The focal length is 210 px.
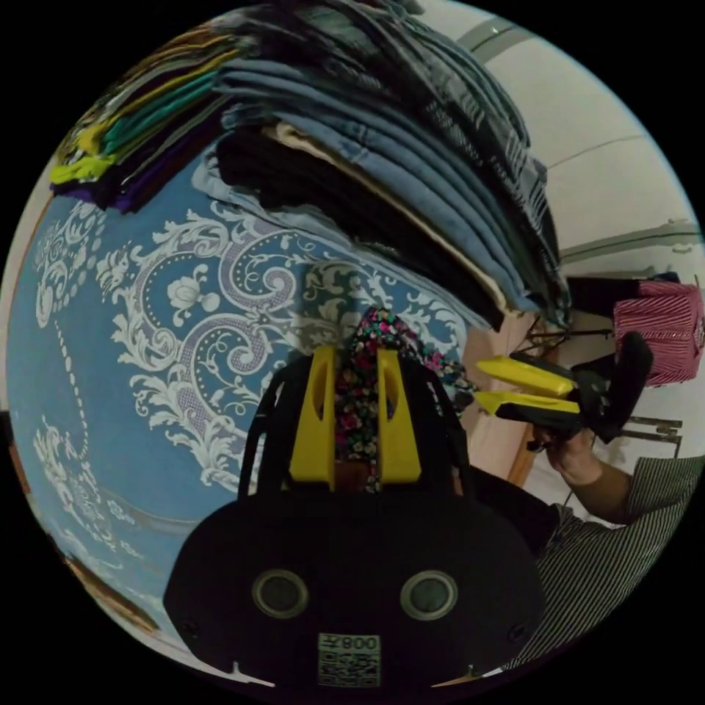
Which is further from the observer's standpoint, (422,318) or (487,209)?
(422,318)

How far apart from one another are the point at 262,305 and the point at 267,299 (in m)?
0.011

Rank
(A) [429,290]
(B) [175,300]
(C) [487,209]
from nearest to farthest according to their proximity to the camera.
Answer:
(C) [487,209], (B) [175,300], (A) [429,290]

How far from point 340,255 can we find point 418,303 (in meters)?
0.147

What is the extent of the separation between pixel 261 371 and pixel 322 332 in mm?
97

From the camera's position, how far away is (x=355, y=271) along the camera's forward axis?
0.962 feet

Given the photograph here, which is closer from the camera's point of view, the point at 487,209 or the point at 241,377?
the point at 487,209

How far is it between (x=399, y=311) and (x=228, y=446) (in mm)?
321

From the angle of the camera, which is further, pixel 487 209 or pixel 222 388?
pixel 222 388

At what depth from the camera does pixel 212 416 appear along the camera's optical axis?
232 millimetres

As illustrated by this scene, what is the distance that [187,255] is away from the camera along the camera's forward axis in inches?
8.25

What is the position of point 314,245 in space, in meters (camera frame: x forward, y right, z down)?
(0.273, -0.061, -0.168)

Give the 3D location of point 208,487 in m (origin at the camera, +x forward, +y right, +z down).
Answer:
(0.227, -0.220, 0.190)

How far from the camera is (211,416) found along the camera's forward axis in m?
0.231

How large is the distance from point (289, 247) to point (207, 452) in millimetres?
314

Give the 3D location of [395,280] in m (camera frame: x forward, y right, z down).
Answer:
(0.314, 0.063, -0.128)

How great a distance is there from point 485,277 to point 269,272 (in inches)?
11.15

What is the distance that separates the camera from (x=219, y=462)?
0.767 ft

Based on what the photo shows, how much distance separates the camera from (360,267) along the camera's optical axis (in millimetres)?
295

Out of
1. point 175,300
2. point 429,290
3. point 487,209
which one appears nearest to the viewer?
point 487,209

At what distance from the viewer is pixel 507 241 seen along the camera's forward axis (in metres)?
0.151

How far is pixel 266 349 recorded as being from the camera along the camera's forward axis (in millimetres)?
255

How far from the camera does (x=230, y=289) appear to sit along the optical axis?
0.777 feet
